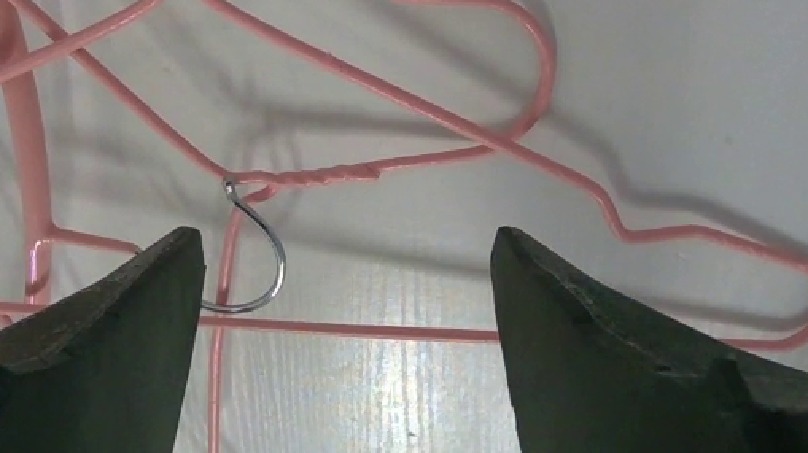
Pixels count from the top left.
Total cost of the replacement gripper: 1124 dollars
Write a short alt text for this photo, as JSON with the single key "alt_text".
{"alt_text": "Pink coated wires and a curved silver hook over a pale surface, with two dark gripper fingers in the foreground."}

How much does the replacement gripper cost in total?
The replacement gripper costs 1124 dollars in total.

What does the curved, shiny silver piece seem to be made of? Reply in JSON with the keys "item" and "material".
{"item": "curved silver piece", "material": "metal"}

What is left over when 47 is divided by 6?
A remainder of 5

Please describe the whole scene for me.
Several pinkish wires cross over a pale grey surface, and some of them bend or twist together. A shiny silver hook curves among them on the left side. Two dark gripper fingers reach in from the lower left and lower right.

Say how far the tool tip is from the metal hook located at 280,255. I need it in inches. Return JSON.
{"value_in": 3.9}

